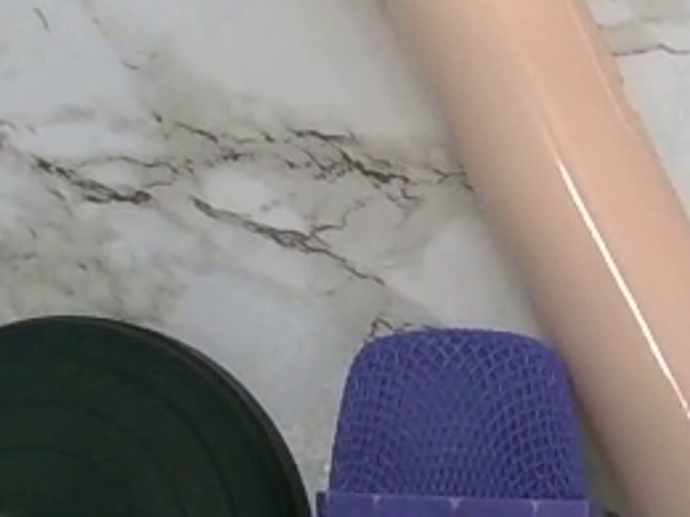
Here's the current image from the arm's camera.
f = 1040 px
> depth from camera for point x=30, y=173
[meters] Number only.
0.248
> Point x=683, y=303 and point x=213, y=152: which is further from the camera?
point x=213, y=152
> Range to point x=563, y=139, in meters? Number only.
0.202
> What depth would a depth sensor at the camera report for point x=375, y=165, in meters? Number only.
0.235
